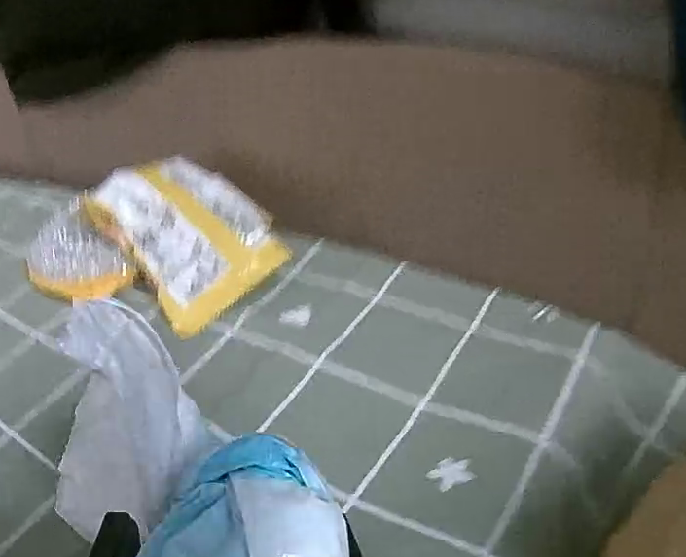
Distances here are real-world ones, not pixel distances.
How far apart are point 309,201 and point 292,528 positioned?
9.41 inches

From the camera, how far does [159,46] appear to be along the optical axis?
0.295m

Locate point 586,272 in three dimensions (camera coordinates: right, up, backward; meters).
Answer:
(0.105, 0.006, -0.242)

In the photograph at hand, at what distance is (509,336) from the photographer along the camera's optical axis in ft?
0.798

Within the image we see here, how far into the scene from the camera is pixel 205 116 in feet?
1.036

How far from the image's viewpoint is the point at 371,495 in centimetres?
18.8

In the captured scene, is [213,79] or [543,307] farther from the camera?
[213,79]

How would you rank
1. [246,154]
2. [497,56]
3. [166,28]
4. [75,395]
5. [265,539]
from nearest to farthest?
1. [265,539]
2. [497,56]
3. [75,395]
4. [166,28]
5. [246,154]

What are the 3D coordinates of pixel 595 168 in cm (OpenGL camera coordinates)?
(9.9, 4.5, -21.6)

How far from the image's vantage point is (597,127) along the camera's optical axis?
0.681ft

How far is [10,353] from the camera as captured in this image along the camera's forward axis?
0.872ft

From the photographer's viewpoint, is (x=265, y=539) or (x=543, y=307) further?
(x=543, y=307)

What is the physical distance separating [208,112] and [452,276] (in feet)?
0.507

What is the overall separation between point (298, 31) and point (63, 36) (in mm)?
153

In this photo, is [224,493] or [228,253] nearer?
[224,493]

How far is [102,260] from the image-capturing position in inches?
11.79

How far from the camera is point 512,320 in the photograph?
252mm

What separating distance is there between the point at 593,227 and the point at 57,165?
14.89 inches

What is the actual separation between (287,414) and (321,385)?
1.9cm

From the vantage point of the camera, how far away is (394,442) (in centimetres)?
20.5

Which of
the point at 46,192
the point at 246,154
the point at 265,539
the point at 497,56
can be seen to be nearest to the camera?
the point at 265,539

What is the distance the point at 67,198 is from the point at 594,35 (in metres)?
0.358

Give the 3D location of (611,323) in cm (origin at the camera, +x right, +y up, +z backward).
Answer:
(11.9, -1.5, -24.5)
